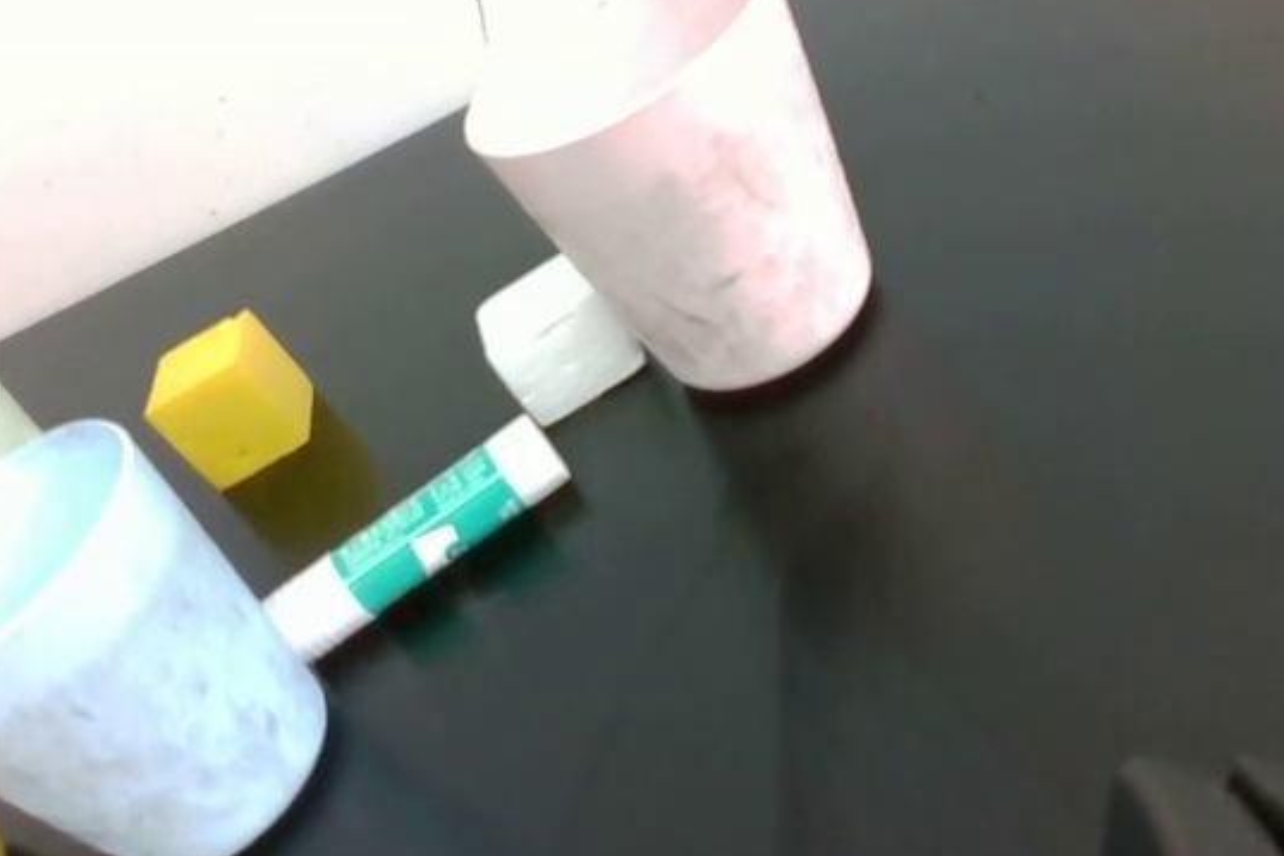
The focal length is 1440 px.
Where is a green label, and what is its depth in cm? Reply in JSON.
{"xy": [462, 505], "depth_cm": 33.5}
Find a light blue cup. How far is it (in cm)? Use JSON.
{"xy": [75, 653], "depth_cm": 26.3}
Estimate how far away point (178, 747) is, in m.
0.287
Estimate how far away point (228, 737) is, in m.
0.296
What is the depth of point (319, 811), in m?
0.307
